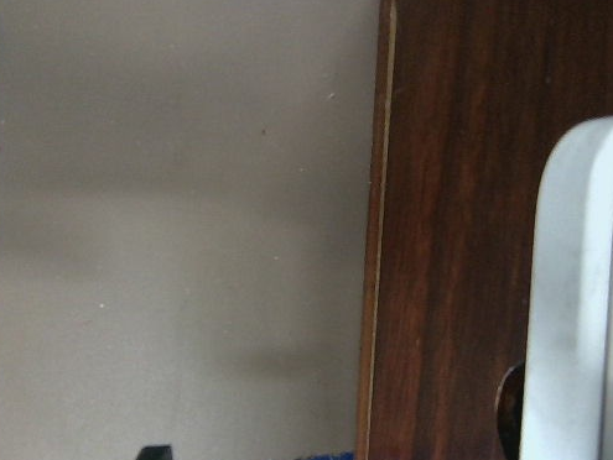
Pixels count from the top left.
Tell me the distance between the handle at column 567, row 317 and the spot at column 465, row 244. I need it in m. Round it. 0.09
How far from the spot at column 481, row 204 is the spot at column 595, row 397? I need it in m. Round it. 0.09
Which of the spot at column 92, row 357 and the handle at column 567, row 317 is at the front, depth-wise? handle at column 567, row 317
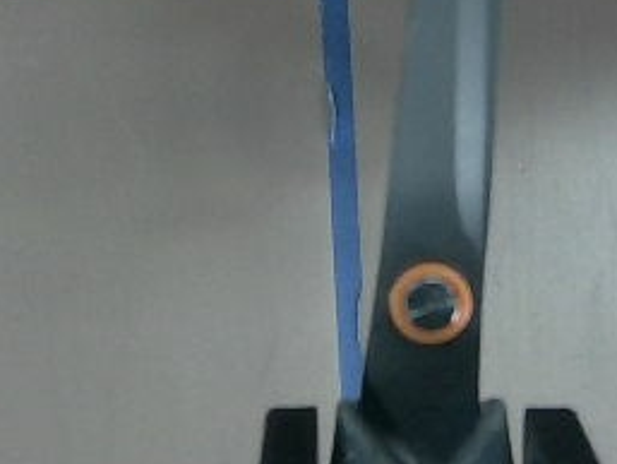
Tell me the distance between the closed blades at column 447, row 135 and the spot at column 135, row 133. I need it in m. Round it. 0.26
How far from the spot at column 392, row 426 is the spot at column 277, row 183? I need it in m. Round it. 0.25
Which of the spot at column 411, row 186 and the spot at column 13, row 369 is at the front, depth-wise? spot at column 411, row 186
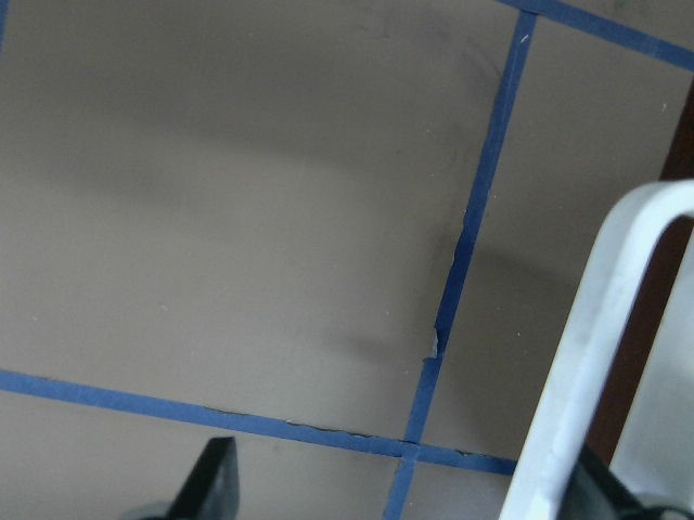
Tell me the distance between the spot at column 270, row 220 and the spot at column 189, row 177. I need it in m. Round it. 0.04
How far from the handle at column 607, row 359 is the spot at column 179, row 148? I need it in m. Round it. 0.20
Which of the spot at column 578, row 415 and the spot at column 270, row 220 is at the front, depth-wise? spot at column 578, row 415
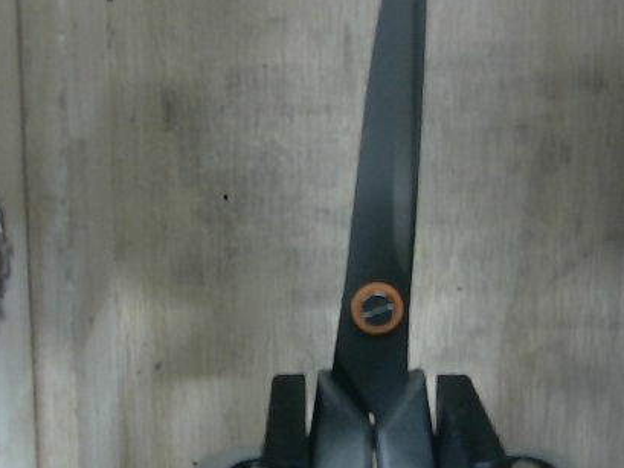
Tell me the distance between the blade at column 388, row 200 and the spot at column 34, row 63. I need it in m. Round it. 0.08
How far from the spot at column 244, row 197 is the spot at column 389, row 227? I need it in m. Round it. 0.06
